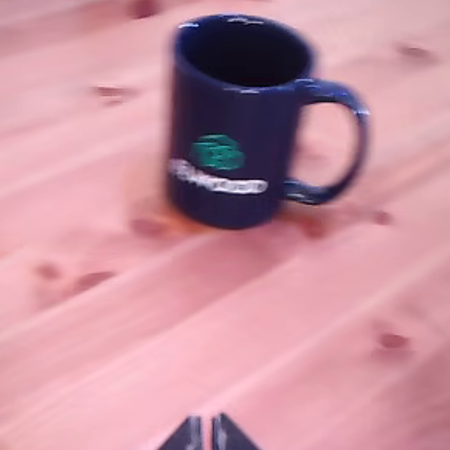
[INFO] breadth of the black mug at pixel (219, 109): 11.1cm
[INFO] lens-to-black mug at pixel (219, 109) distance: 36.7cm
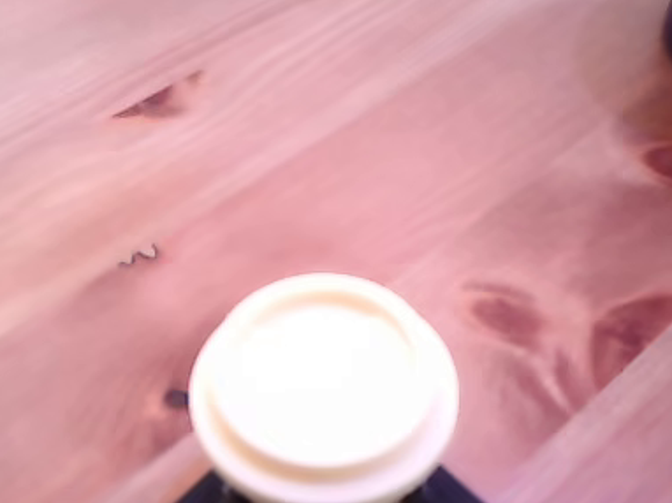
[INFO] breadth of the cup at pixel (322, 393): 3.3cm
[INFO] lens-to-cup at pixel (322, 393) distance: 10.3cm
